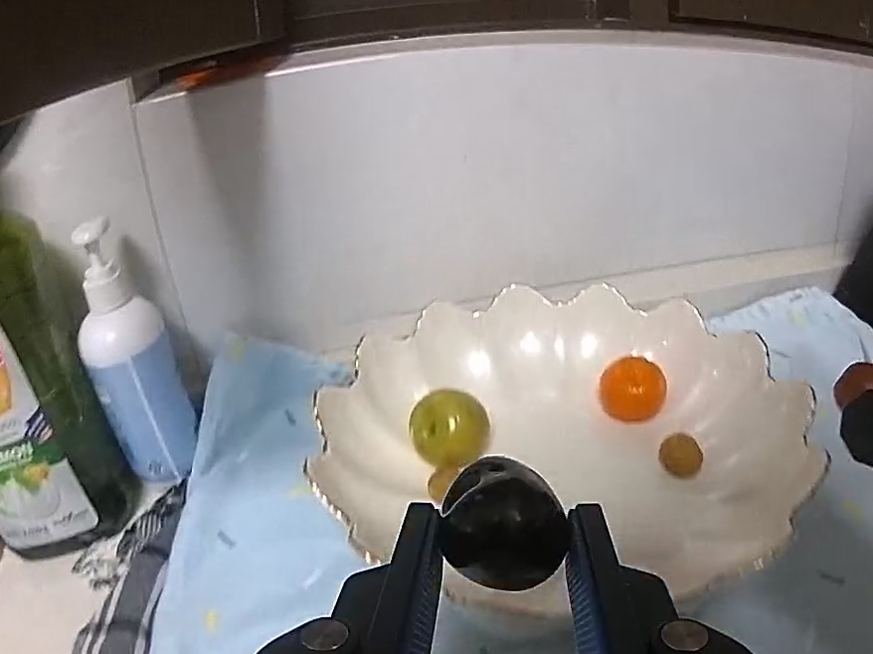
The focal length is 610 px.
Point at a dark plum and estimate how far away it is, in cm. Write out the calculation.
Location: (504, 556)
Edges: (477, 583), (534, 470)
Size in the image = √((534 - 477)² + (583 - 470)²) = 127 px
True size ≈ 2.5 cm
Depth = focal length · true size / size in the image = 610 · 2.5 / 127 = 12.0 cm
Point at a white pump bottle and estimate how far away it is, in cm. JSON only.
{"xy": [128, 357], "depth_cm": 31.2}
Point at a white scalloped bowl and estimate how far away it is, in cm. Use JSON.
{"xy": [768, 416], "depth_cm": 34.0}
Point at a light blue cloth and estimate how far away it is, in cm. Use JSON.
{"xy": [858, 635], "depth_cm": 25.3}
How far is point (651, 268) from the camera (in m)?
0.493
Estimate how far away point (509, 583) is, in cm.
11.7
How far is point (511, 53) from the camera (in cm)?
36.5
